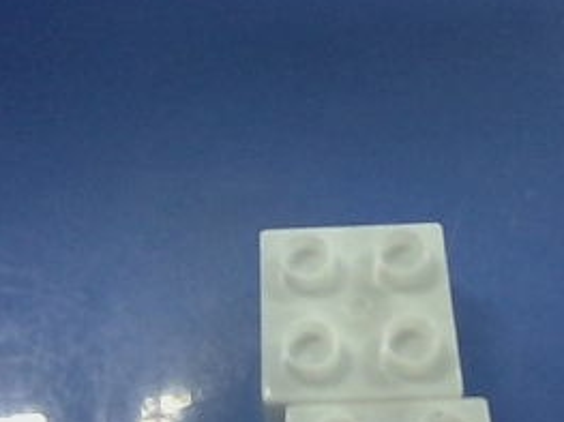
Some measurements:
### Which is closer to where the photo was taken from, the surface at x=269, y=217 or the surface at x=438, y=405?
the surface at x=438, y=405

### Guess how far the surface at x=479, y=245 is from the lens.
approximately 19.3 centimeters

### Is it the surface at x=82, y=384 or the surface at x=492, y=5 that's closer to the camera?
the surface at x=82, y=384

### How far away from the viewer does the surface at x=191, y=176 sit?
approximately 20.4 centimeters

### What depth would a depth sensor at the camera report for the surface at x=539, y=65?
approximately 21.6 centimeters

